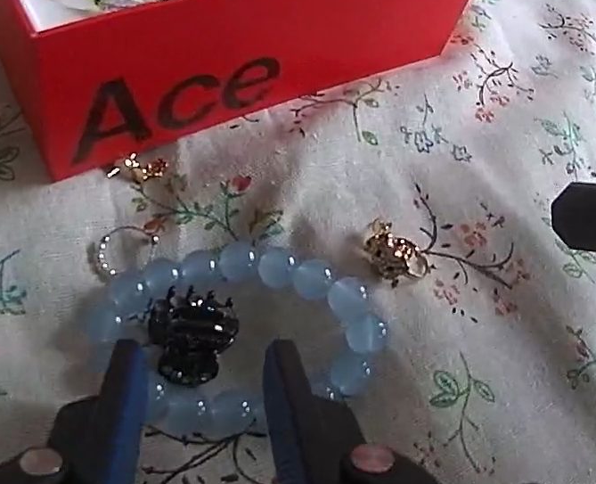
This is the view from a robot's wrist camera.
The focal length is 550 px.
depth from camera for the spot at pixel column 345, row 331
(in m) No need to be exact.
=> Depth: 0.15 metres.
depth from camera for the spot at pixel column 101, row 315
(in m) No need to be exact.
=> Depth: 0.14 metres.
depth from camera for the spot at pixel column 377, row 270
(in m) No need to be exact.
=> Depth: 0.17 metres.
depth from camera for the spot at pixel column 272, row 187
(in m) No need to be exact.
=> Depth: 0.17 metres.
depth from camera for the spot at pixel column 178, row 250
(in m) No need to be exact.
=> Depth: 0.16 metres.
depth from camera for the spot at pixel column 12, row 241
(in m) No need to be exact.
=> Depth: 0.14 metres.
